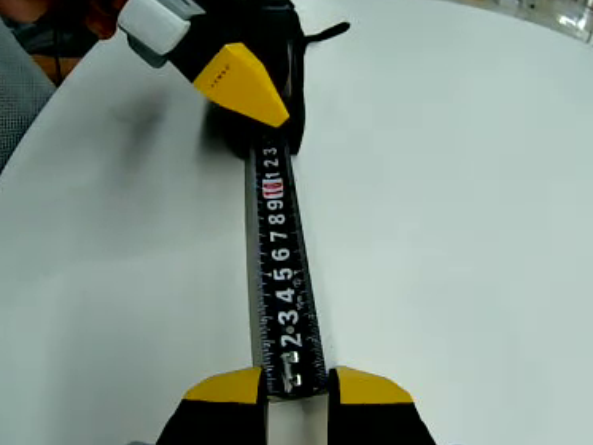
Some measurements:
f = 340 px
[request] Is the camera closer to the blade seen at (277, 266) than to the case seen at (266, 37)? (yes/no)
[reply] Yes.
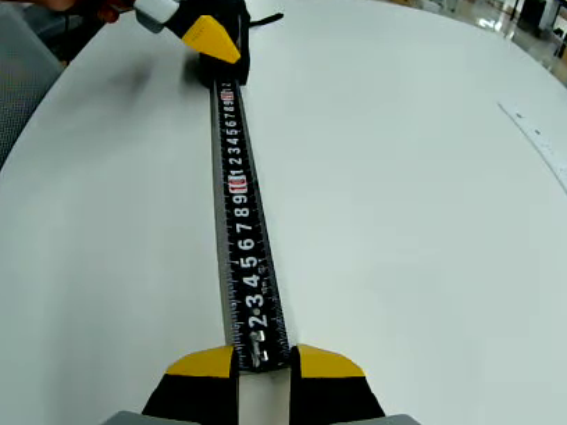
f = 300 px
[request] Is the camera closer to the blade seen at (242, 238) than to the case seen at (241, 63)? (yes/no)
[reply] Yes.
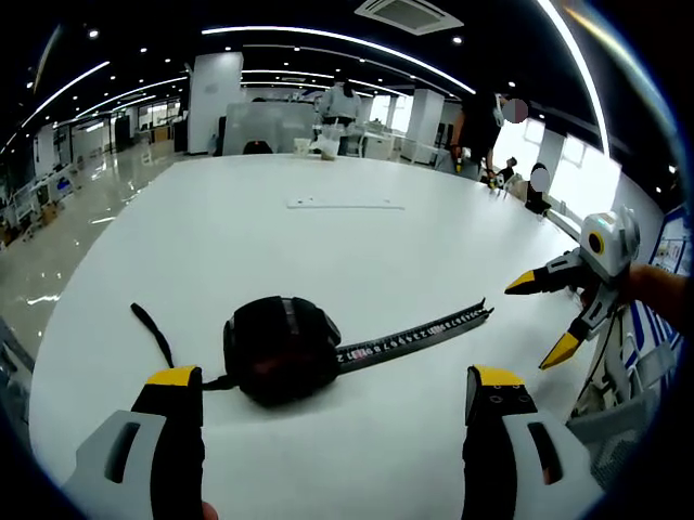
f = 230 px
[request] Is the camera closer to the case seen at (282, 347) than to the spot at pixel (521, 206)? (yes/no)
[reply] Yes.
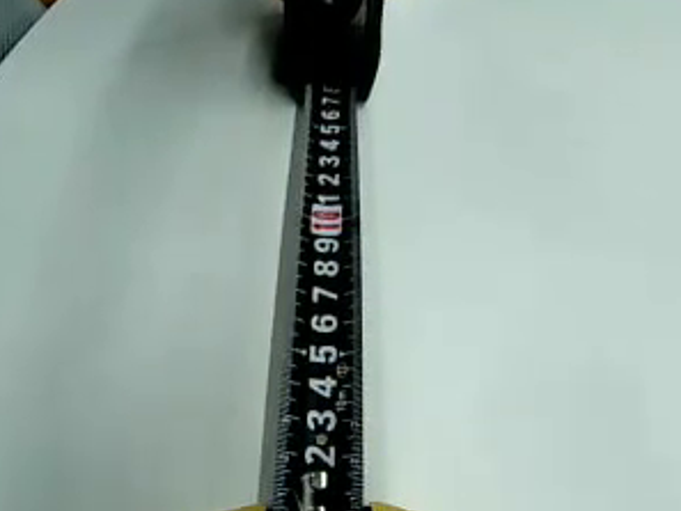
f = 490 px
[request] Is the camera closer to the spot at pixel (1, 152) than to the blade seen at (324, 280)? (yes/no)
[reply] No.
